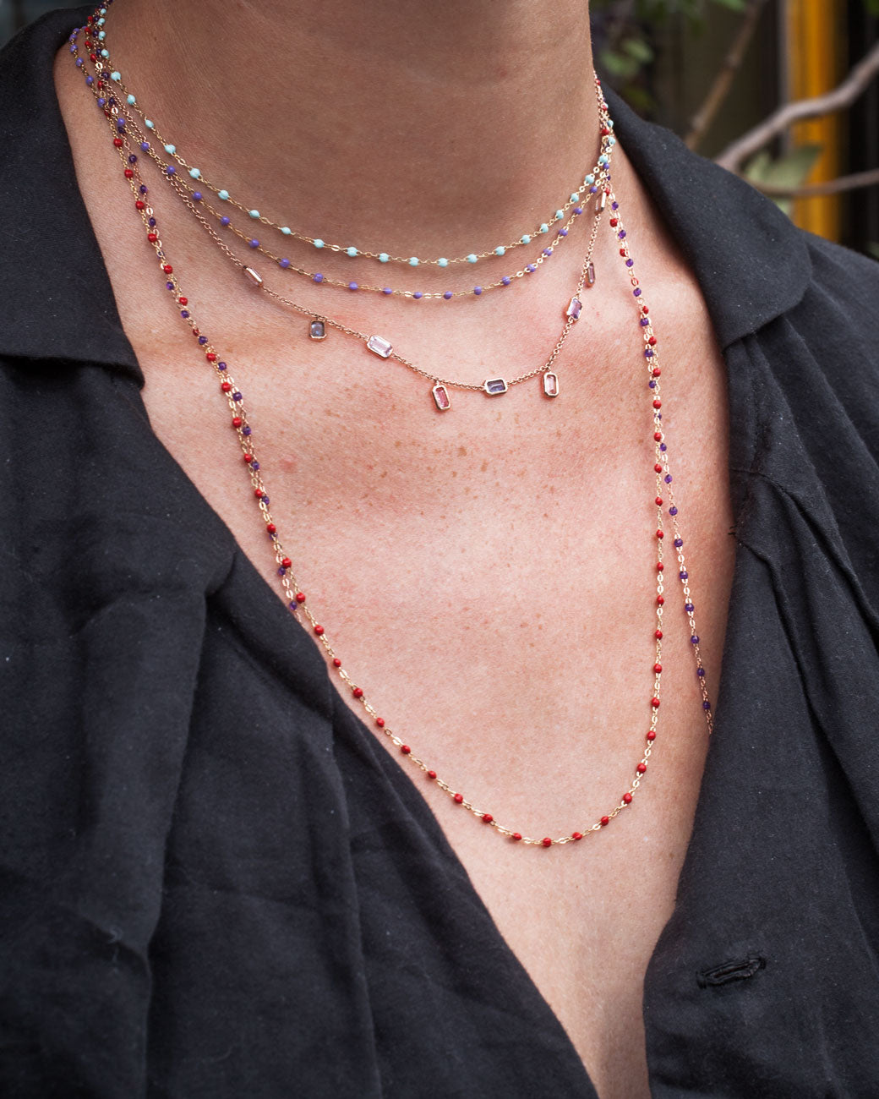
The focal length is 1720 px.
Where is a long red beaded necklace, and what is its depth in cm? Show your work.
Location: (286, 563)
Edges: (76, 29), (656, 735)
Apparent size = √((656 − 76)² + (735 − 29)²) = 914 px
Actual size ≈ 20.5 cm
Depth = focal length × actual size / apparent size = 1720 × 20.5 / 914 = 38.6 cm
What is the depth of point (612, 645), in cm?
39.9
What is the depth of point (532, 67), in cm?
38.9
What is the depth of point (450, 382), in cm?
40.6
